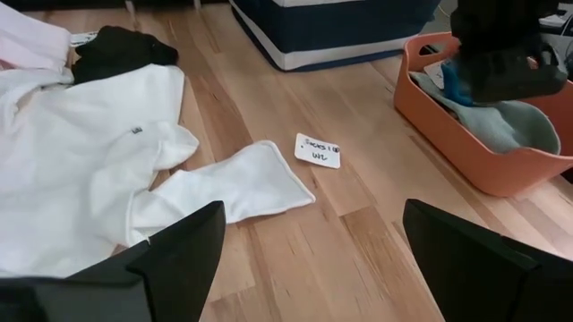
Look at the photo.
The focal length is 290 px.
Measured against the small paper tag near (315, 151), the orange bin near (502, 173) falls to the right in the image.
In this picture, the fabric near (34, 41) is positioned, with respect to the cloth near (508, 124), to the left.
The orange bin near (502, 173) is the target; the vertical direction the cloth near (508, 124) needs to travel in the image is down.
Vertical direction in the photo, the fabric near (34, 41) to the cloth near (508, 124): down.
